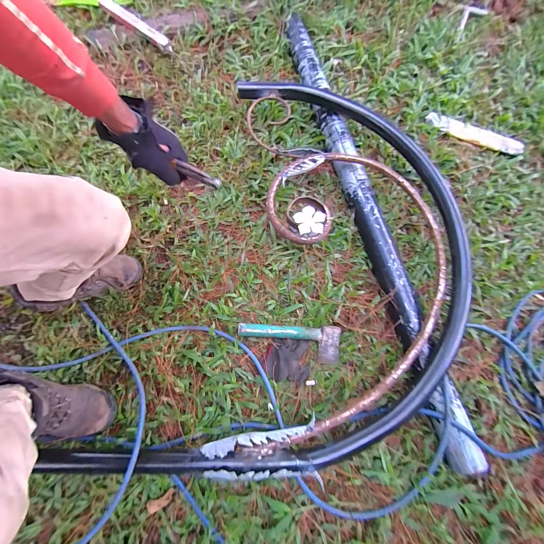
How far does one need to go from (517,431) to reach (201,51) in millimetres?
1446

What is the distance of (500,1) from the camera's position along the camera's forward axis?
40.63 inches

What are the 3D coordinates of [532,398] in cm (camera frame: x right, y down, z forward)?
(63.0, 30.4, 68.0)

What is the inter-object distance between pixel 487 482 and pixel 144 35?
5.177 feet

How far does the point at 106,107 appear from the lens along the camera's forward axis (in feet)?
1.292

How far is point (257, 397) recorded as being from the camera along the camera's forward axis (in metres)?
0.688

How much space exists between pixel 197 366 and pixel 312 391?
292 mm

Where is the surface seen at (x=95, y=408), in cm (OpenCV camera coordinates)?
(-39.3, 30.3, 62.6)

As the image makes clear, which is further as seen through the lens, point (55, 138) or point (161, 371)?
point (55, 138)

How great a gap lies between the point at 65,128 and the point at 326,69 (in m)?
0.853

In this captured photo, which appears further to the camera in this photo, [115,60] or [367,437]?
[115,60]

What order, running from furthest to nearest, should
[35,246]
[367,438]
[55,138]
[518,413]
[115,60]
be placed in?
[115,60]
[55,138]
[518,413]
[367,438]
[35,246]

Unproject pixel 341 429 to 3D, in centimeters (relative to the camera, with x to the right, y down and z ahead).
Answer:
(16.6, 37.6, 67.3)

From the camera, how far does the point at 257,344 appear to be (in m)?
0.721

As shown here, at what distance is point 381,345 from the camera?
714 millimetres

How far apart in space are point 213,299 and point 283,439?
1.200 ft

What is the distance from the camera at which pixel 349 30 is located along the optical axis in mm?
983

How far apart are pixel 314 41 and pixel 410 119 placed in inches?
17.13

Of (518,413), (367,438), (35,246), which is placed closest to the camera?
(35,246)

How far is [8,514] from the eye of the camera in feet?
1.085

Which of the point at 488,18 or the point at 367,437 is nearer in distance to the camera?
the point at 367,437

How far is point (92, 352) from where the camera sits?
698 millimetres

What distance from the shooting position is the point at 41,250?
38.6 centimetres
